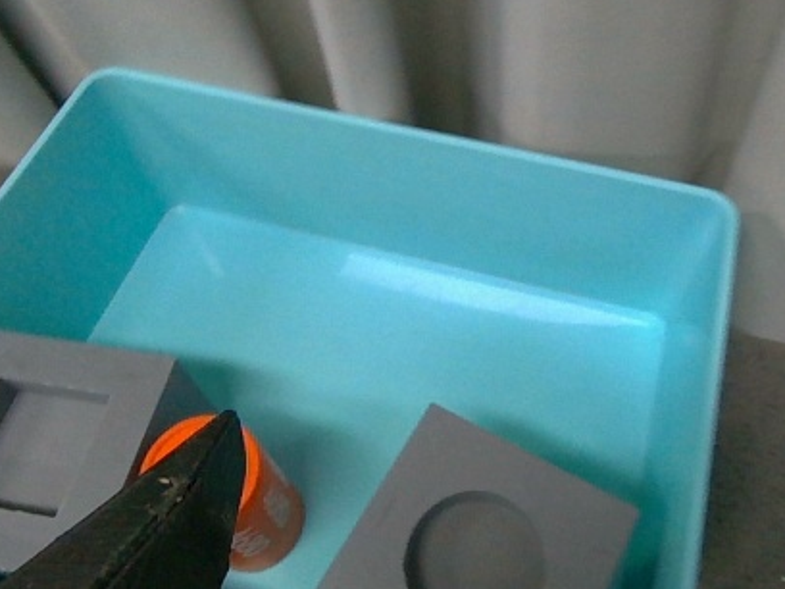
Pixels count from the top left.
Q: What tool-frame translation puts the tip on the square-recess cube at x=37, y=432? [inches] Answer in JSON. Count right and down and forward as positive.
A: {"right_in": -7.5, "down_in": 5.8, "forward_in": 6.2}
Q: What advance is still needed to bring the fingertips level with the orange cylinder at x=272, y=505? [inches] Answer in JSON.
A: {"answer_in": 5.6}
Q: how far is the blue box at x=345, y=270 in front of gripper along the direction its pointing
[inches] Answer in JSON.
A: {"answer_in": 11.6}
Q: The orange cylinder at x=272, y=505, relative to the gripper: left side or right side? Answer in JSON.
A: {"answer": "left"}
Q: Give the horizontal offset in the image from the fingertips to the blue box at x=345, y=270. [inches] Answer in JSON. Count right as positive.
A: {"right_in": -3.3}
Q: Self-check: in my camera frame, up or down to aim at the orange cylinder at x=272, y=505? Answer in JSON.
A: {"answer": "down"}
